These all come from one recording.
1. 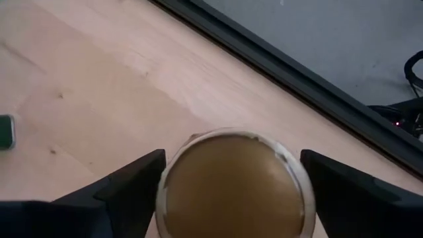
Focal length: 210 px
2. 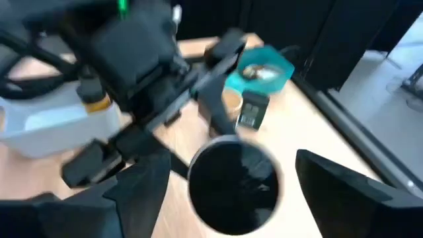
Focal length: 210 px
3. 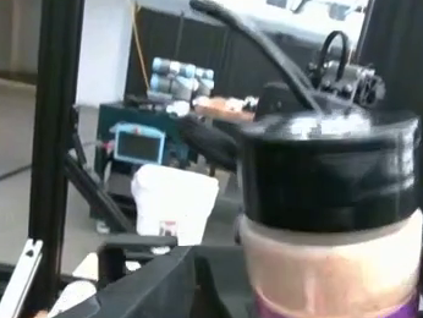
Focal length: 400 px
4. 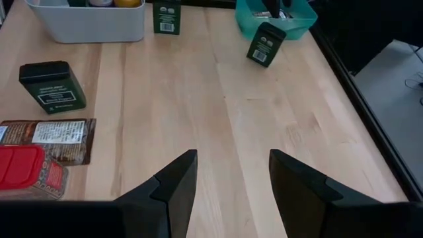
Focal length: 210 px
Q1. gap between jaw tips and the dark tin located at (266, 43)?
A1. 395 mm

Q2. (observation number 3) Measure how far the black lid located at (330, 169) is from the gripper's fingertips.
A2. 39 mm

